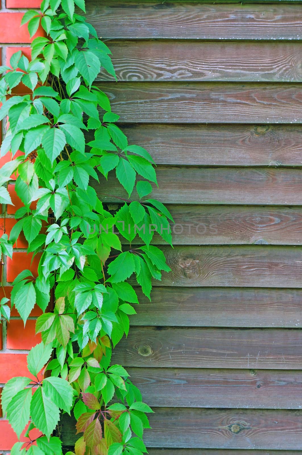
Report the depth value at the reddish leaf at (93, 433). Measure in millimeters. Looks like 926 mm.
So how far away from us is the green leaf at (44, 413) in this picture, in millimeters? I'd estimate 865 mm.
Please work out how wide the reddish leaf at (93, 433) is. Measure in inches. About 1.5 in, judging by the image.
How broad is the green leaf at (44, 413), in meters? Around 0.058 m, I'd say.
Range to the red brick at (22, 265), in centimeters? It's about 98.0 cm away.
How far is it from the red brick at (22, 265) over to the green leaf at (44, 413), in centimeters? Around 32.3 cm.
